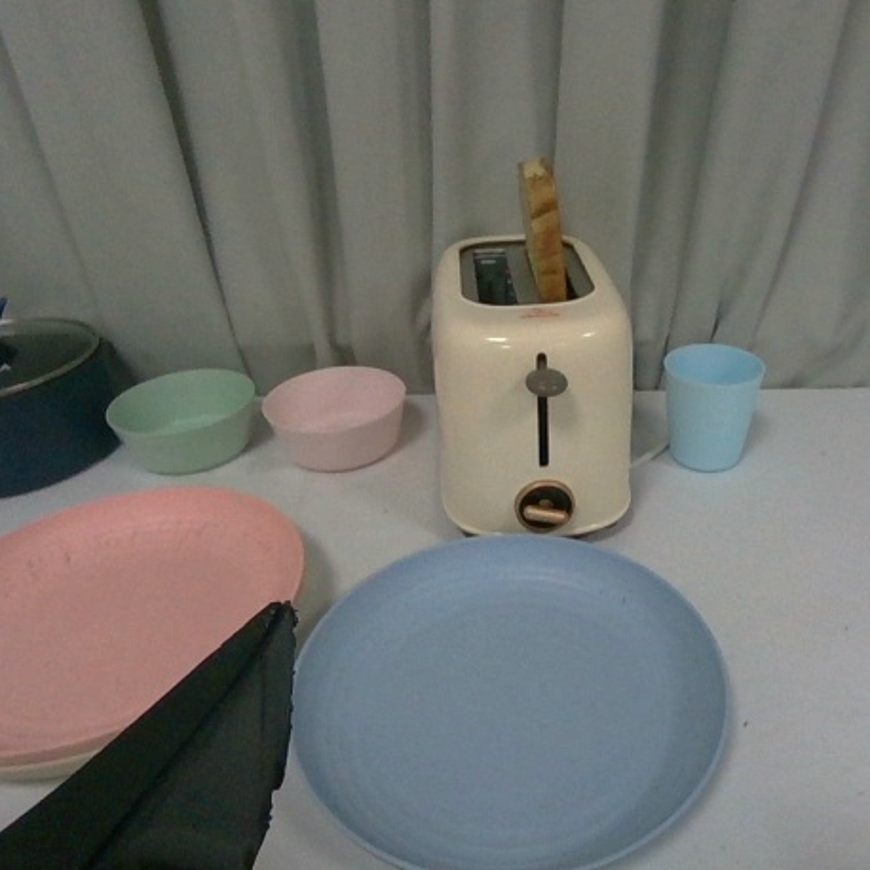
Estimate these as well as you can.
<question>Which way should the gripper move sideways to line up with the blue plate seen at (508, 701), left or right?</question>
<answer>left</answer>
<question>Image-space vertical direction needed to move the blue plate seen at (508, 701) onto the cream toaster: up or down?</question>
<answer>up</answer>
